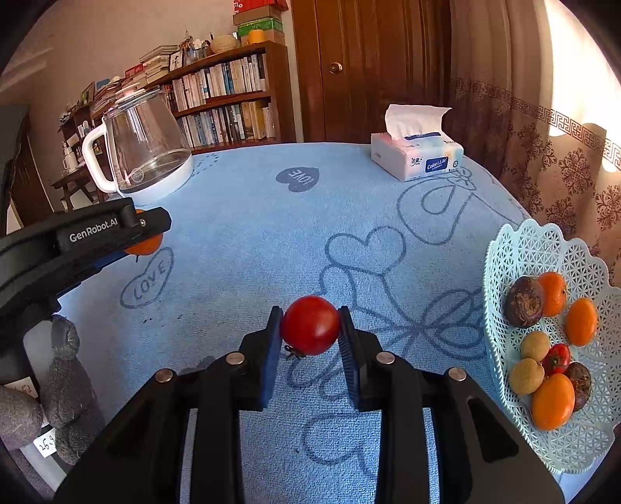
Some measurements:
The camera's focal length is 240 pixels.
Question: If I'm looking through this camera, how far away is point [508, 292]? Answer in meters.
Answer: 0.136 m

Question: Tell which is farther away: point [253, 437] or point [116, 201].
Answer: Point [253, 437]

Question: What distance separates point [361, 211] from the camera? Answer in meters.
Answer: 0.253 m

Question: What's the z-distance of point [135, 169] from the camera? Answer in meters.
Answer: 0.294 m

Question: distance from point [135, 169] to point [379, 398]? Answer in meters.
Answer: 0.423 m

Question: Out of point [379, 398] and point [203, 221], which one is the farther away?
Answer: Point [203, 221]

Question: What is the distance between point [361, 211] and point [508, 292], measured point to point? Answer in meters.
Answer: 0.171 m

